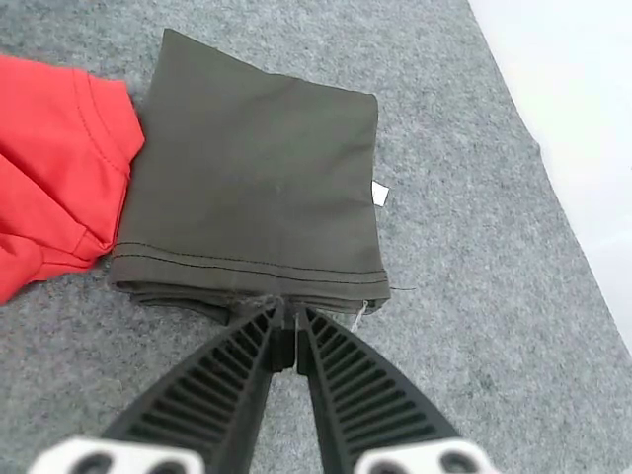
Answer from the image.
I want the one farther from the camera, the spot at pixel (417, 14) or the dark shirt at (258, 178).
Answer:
the spot at pixel (417, 14)
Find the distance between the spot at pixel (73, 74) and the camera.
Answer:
217 millimetres
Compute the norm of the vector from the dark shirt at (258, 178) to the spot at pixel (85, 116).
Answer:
92 millimetres
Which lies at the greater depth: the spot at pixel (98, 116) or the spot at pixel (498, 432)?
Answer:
the spot at pixel (498, 432)
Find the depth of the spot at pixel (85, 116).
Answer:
213 millimetres
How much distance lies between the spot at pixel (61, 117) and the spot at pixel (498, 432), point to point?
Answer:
326 millimetres
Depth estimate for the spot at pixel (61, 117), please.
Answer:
209 millimetres
